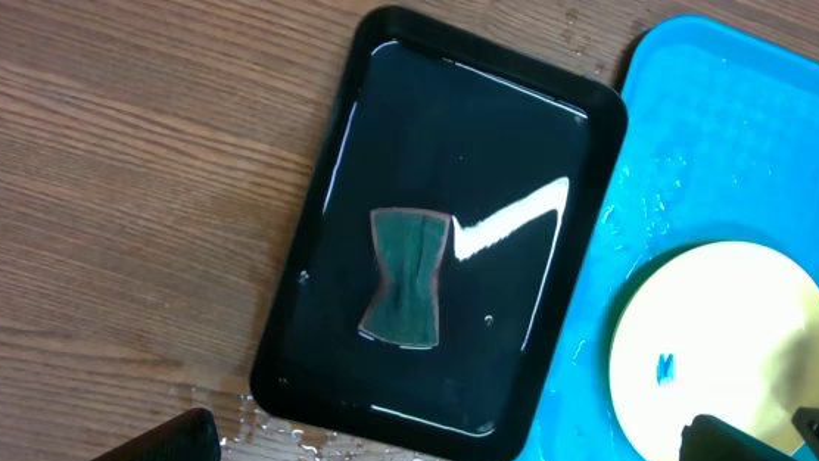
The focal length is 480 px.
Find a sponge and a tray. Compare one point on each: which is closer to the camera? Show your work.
Sponge: pixel (407, 277), depth ~ 32.0 cm
Tray: pixel (744, 89), depth ~ 36.6 cm
Depths: 32.0 < 36.6
Closer to the camera: sponge
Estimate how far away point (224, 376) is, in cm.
33.3
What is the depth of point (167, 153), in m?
0.319
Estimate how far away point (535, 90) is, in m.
0.339
